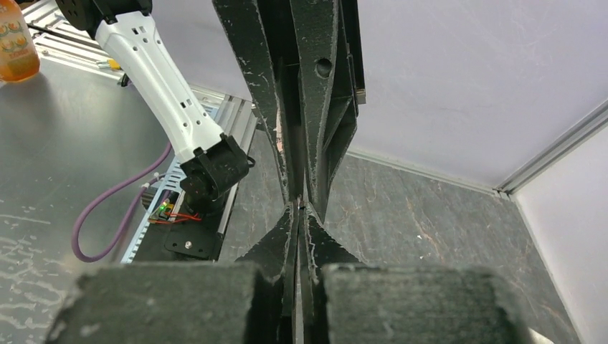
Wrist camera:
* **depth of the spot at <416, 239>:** 0.63 metres.
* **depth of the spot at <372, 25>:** 0.59 metres.
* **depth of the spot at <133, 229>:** 0.48 metres.
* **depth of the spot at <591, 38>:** 0.57 metres.
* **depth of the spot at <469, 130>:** 0.75 metres.
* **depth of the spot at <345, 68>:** 0.17 metres.
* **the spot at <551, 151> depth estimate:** 0.76 metres.
